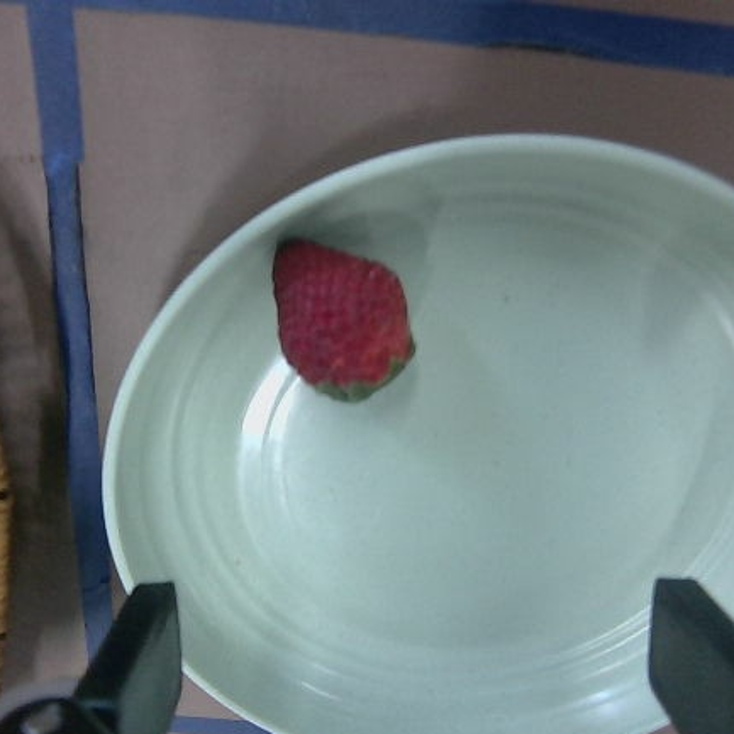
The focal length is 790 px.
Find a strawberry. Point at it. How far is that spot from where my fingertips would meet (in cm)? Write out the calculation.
Where the fingertips would meet: pixel (413, 596), depth ≈ 15.9 cm
Strawberry: pixel (344, 329), depth ≈ 17.4 cm
Forward = object depth - fingertip depth = 17.4 - 15.9 = 1.5 cm
Right of the fingertips ≈ -1.4 cm
Down from the fingertips ≈ -5.5 cm
Distance = sqrt(forward^2 + right^2 + down^2) = sqrt(1.5^2 + (-1.4)^2 + (-5.5)^2) = 5.9 cm
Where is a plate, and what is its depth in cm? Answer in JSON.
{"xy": [416, 568], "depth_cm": 24.0}
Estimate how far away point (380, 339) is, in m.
0.176
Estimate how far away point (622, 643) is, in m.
0.248
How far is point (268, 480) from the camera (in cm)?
22.2
